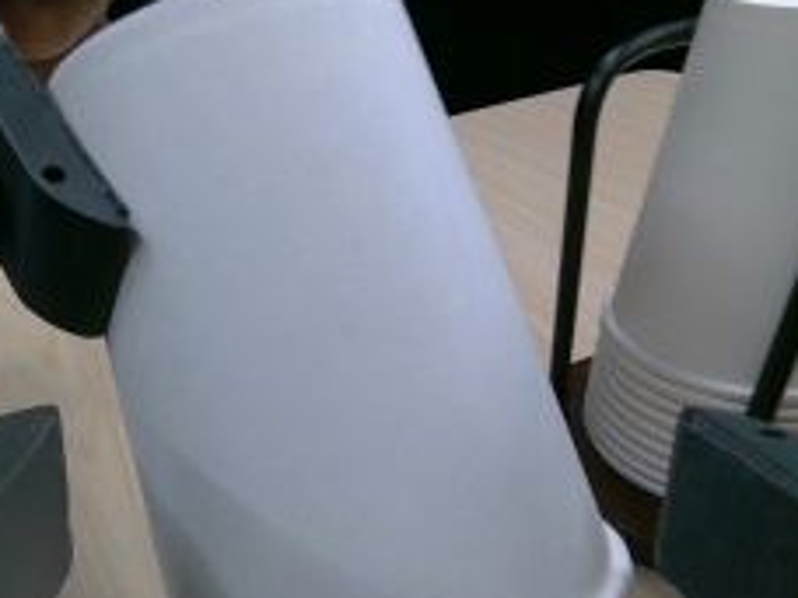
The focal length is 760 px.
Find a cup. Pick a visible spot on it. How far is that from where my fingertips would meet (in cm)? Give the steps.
Where the fingertips would meet: pixel (356, 442), depth ≈ 11.2 cm
Cup: pixel (344, 382), depth ≈ 9.5 cm
Forward = object depth - fingertip depth = 9.5 - 11.2 = -1.7 cm
Right of the fingertips ≈ -0.3 cm
Down from the fingertips ≈ -0.8 cm
Distance = sqrt(forward^2 + right^2 + down^2) = sqrt((-1.7)^2 + (-0.3)^2 + (-0.8)^2) = 1.9 cm
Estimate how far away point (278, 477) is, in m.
0.10
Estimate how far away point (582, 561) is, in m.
0.10
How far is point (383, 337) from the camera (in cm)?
9.5
